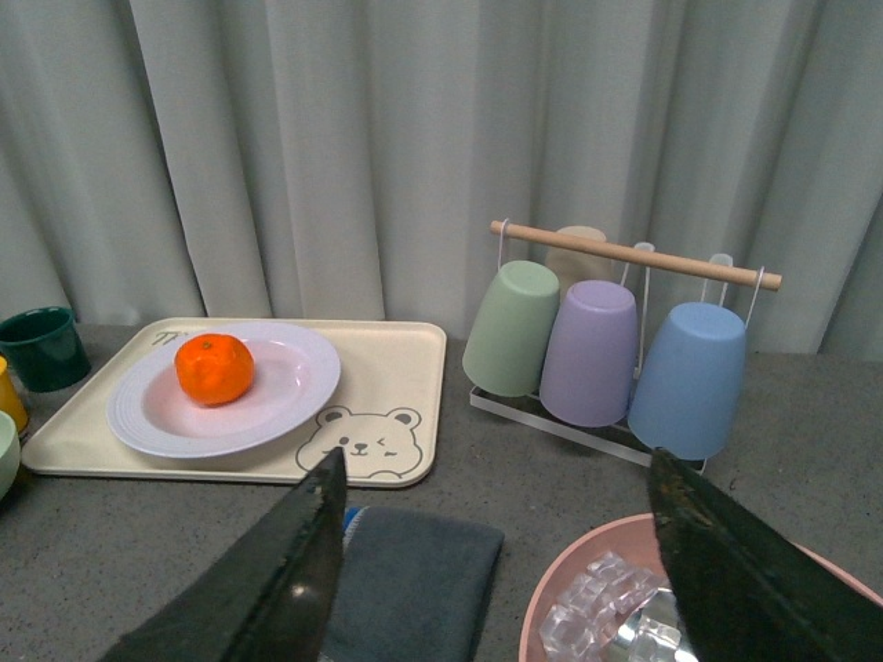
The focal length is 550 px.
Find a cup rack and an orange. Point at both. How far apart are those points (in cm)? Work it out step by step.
Cup rack: at (614, 440), depth ≈ 50.6 cm
Orange: at (213, 364), depth ≈ 54.4 cm
Offset in the image plane ≈ 39.3 cm
Depth offset = 54.4 - 50.6 = 3.8 cm
Distance = √(offset in the image plane² + depth offset²) = √(39.3² + 3.8²) = 39.5 cm
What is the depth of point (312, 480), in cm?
8.8
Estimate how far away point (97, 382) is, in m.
0.61
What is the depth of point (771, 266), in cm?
64.8
